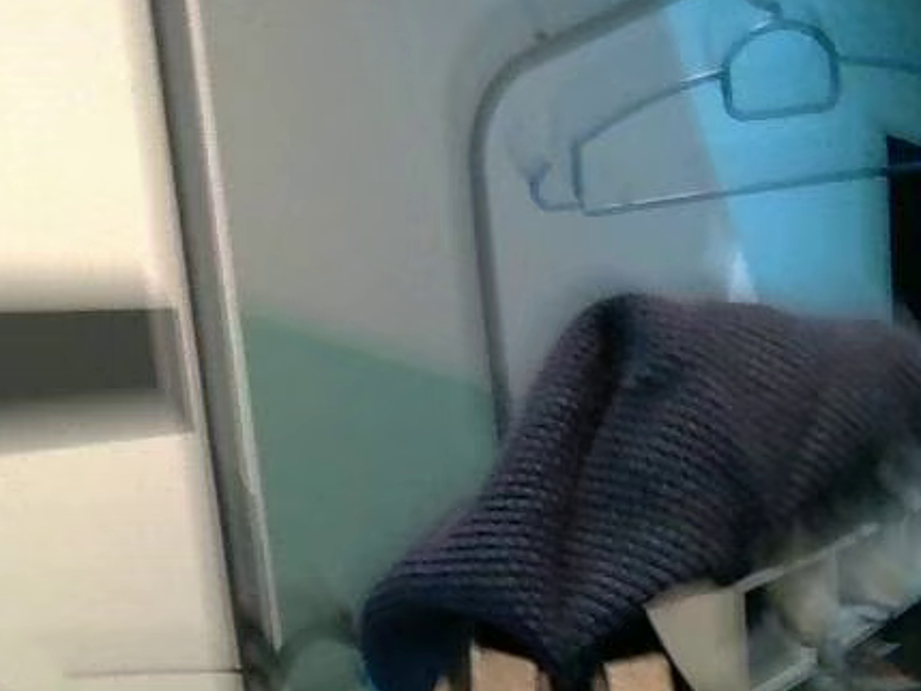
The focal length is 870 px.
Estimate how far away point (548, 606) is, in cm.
8.2
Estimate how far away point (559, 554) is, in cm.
8.5
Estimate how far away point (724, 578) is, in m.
0.09
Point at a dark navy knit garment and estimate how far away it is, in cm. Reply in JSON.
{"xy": [681, 428], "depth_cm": 9.0}
